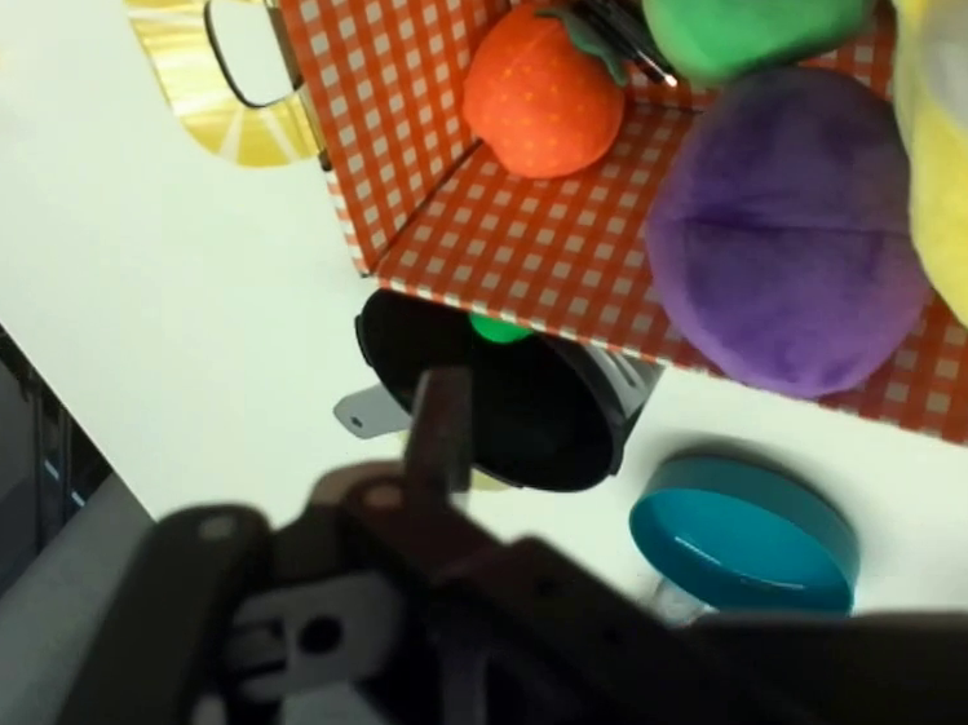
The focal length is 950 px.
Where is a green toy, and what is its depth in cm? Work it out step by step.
Pixel: (760, 26)
Endpoints: (648, 25), (858, 32)
Size in the image = √((858 - 648)² + (32 - 25)²) = 210 px
Physical size ≈ 5.3 cm
Distance from the camera = focal length · physical size / size in the image = 950 · 5.3 / 210 = 24.0 cm
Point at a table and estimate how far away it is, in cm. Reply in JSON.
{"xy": [224, 239], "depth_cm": 55.1}
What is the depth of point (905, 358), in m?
0.26
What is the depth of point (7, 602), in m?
1.70
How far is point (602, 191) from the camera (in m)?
0.32
